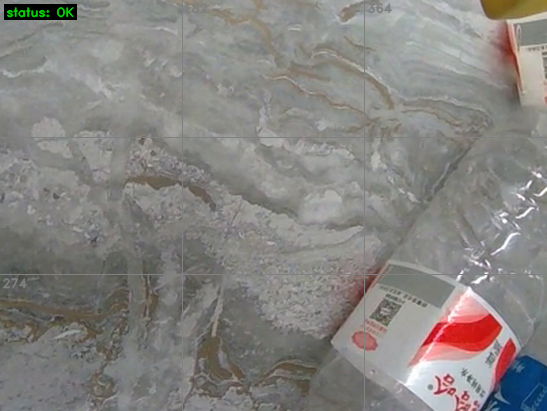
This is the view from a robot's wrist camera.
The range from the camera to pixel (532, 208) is 10 inches.
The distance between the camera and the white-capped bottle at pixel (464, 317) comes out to 9 inches.
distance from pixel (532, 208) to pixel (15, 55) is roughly 9 inches
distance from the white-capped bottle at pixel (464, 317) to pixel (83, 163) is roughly 6 inches
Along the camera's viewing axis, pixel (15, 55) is 7 inches out.
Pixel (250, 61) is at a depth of 9 inches.
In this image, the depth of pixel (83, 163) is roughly 8 inches.
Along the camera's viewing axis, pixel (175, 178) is 8 inches out.
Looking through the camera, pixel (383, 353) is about 9 inches away.
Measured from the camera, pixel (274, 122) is 9 inches away.
